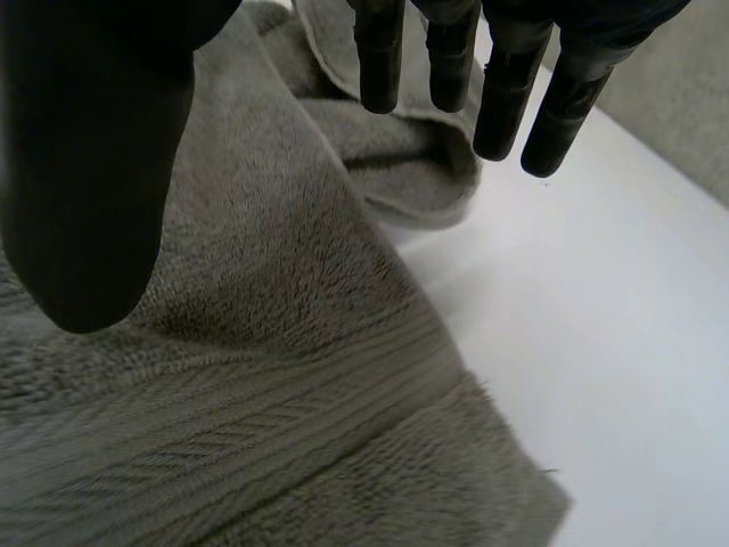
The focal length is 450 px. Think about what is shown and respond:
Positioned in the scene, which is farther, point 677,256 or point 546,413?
point 677,256

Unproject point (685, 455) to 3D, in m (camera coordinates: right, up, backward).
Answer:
(0.241, -0.137, -0.329)

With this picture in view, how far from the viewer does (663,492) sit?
309 millimetres

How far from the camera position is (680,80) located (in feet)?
1.68

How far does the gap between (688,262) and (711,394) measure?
141 millimetres

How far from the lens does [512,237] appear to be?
40.0cm

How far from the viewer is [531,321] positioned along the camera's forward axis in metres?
0.36

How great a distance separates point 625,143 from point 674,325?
0.25m

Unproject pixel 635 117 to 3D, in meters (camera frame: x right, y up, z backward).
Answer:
(0.343, 0.190, -0.556)

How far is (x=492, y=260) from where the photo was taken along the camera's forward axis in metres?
0.38

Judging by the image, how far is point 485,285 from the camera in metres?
0.37

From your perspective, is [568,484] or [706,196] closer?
[568,484]

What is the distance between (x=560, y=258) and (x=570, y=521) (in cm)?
21.4

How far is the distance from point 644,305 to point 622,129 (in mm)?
274

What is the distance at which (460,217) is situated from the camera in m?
0.40

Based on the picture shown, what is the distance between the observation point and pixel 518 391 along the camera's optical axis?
1.065ft

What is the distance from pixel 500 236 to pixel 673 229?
0.22 metres

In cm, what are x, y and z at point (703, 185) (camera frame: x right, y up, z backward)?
(40.7, 10.0, -52.8)

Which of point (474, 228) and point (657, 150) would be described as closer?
point (474, 228)

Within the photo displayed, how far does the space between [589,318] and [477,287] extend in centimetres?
10.3

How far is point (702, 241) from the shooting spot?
468 millimetres
